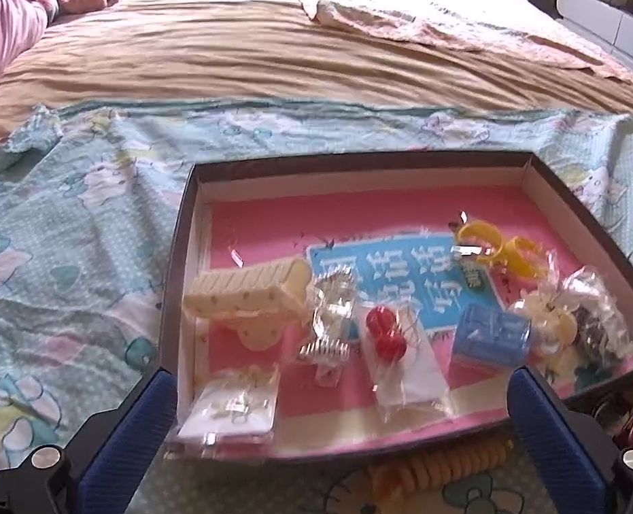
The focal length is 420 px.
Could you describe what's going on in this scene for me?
A shallow, dark-edged box with a pink interior sits on cartoon-print fabric, with striped brown bedding behind it. Inside are small items such as a cream clip, a pair of red balls on a card and a blue block-like item, several of them in clear plastic. Two dark gripper fingers with blue pads reach in from the bottom corners.
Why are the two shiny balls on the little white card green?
They're red, not green.
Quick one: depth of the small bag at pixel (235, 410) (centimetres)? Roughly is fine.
16 cm
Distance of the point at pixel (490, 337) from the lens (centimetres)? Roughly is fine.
21 cm
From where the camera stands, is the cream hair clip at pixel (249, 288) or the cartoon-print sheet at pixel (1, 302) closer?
the cream hair clip
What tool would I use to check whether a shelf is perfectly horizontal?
A spirit level.
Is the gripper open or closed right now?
It's open.
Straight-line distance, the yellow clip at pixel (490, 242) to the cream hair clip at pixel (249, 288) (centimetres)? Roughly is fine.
17 cm
